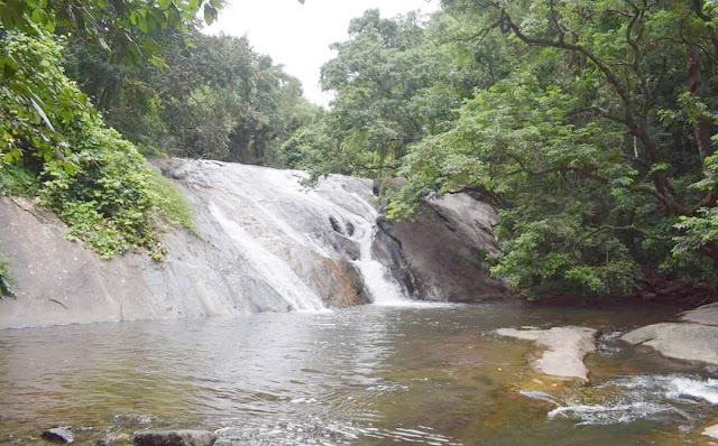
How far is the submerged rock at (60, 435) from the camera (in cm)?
377.3
